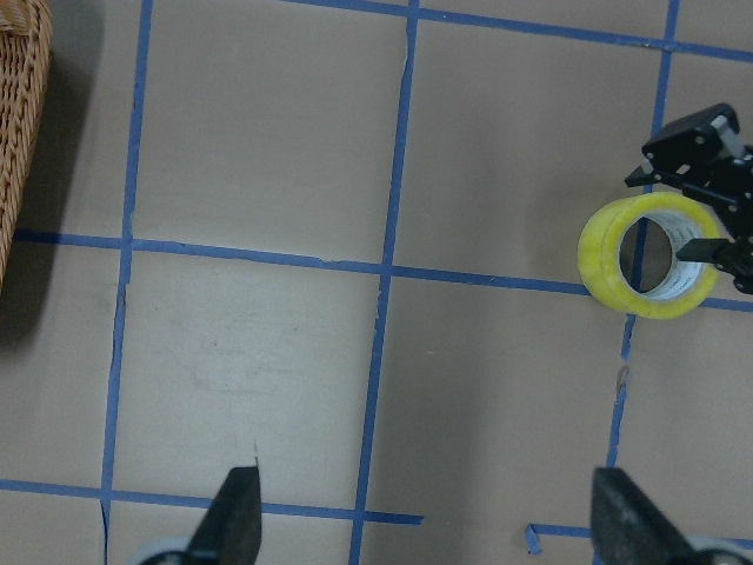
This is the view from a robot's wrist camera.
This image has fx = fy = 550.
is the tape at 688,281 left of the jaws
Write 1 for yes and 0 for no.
0
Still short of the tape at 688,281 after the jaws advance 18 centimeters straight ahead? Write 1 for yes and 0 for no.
1
